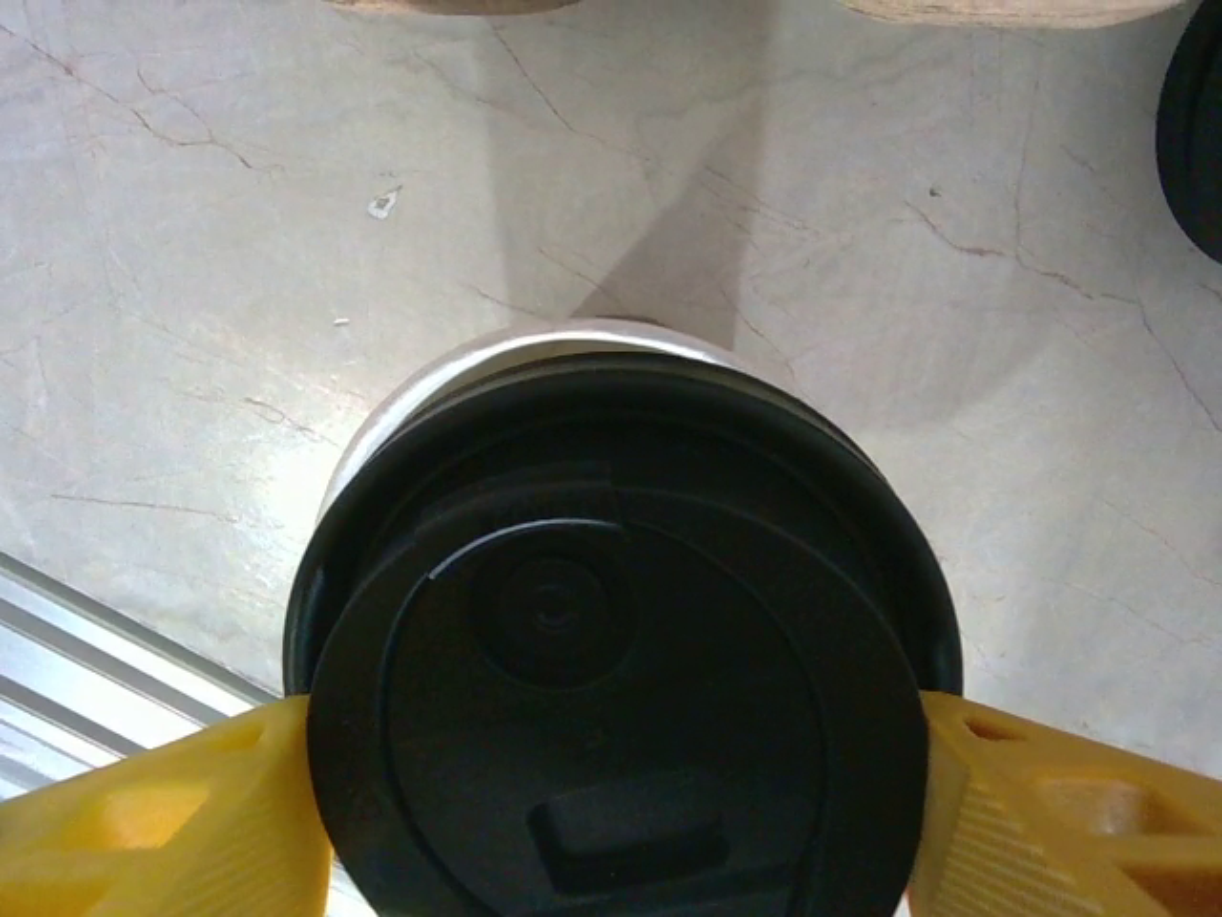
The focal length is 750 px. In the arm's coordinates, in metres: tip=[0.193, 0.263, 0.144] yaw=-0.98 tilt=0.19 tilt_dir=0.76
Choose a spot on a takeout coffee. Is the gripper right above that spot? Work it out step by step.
Takeout coffee: at (611, 648)
Going straight down, the gripper lands at: (614, 744)
Error right in the picture ≈ 0.001 m
Error up in the picture ≈ 0.019 m
Picture right, in the arm's axes = (cos(yaw), sin(yaw)) = (cos(-0.98), sin(-0.98)) = (0.557, -0.830)
Picture up, in the arm's axes = (-sin(yaw), cos(yaw)) = (0.830, 0.557)
Move = error right · picture right + error up · picture up = 0.001 · (0.557, -0.830) + 0.019 · (0.830, 0.557) = (0.016, 0.010) m
New position = tip + move = (0.193, 0.263) + (0.016, 0.010) = (0.209, 0.273) m
Length of the move = √(0.016² + 0.010²) = 0.019 m
Lined up (within 0.02 m)? 0.019 < 0.02, so yes
